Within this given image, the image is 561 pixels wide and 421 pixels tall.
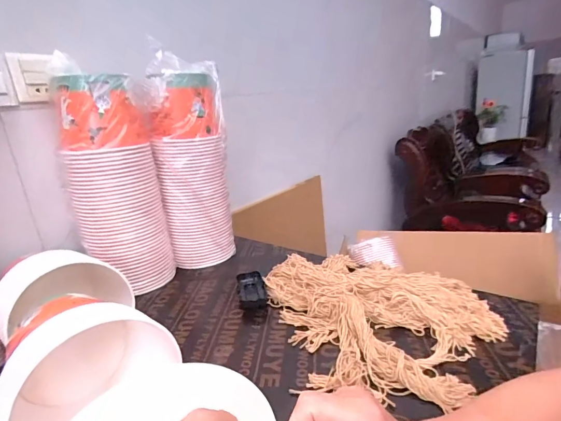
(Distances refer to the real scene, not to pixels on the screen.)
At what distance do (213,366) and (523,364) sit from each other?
414 mm

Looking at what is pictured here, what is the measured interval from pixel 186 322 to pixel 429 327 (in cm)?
40.7

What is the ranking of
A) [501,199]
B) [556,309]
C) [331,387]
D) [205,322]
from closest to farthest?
1. [331,387]
2. [205,322]
3. [556,309]
4. [501,199]

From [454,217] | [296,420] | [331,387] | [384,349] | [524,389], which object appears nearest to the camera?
[296,420]

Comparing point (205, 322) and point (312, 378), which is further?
point (205, 322)

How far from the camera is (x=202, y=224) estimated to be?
31.59 inches

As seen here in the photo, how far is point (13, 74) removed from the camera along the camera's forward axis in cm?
64.1

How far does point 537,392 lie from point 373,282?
0.946ft

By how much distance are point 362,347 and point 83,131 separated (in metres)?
0.60

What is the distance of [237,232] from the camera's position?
1.69 m

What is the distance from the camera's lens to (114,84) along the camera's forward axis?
63.9 centimetres

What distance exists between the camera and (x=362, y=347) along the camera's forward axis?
0.50m

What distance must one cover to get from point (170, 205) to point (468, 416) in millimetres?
647

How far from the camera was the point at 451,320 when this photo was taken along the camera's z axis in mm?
528

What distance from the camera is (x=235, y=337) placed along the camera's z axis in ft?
1.84

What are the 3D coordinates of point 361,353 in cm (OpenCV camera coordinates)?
(11.7, 20.6, 49.3)

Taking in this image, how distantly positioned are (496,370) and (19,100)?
0.91 meters

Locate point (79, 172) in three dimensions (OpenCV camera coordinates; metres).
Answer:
(-0.376, -0.071, 0.642)

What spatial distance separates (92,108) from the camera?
61.7cm

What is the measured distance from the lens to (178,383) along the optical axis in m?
0.30

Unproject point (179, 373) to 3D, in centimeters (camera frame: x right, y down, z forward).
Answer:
(-9.1, 14.8, 31.0)

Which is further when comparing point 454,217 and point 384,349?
point 454,217

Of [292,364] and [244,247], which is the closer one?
[292,364]
